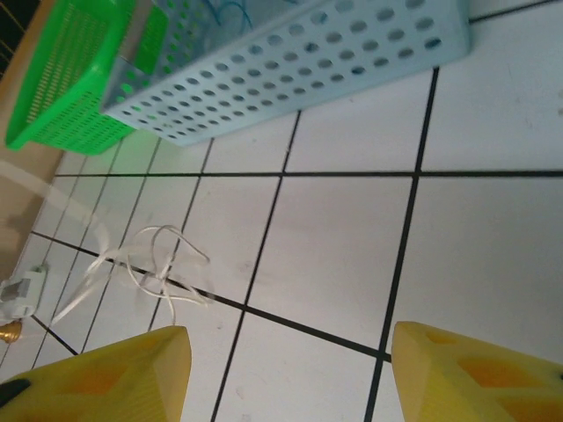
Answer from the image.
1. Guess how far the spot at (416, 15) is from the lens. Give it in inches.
6.8 in
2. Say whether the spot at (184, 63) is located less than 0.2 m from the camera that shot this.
no
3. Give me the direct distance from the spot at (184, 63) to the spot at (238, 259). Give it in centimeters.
23.8 cm
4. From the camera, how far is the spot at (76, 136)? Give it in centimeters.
42.7 cm
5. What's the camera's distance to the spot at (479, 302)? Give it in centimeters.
15.7 cm
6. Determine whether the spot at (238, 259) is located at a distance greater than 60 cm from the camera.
no
